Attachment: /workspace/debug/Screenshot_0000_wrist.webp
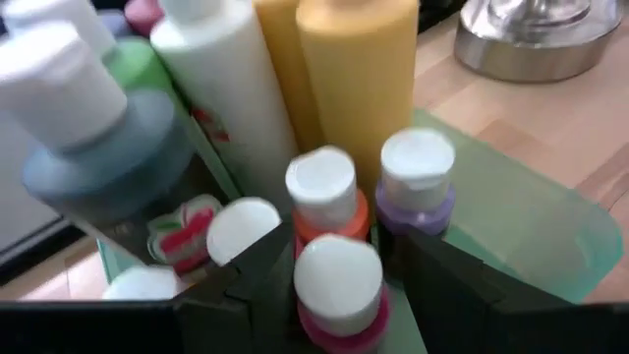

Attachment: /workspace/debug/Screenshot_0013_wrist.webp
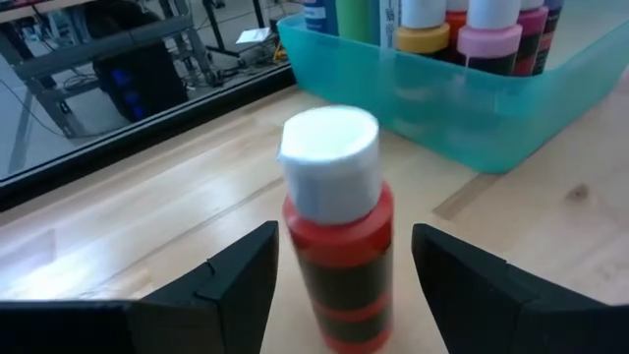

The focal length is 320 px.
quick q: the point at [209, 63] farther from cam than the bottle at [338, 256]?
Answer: yes
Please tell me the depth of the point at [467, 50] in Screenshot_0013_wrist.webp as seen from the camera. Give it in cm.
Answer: 18.5
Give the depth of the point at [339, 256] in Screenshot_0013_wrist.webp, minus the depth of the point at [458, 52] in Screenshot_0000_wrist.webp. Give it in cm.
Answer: -22.3
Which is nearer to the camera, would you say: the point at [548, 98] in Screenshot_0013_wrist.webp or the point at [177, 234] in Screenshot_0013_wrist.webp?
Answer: point at [548, 98] in Screenshot_0013_wrist.webp
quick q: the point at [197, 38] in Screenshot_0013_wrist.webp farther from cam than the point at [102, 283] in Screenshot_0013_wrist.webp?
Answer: yes
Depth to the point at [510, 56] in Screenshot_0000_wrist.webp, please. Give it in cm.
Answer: 26.8
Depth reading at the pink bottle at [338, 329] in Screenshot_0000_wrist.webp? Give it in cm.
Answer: 9.7
